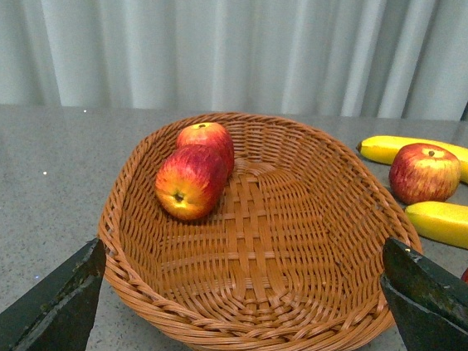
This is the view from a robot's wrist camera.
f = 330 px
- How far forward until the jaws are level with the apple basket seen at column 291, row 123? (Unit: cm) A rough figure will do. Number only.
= 32
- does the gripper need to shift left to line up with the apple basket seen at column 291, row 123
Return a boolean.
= False
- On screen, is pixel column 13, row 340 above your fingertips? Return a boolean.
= False
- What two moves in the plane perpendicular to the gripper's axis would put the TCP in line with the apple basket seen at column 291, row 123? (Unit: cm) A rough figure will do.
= 10 to the right, 9 down
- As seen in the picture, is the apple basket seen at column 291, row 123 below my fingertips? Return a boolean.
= False
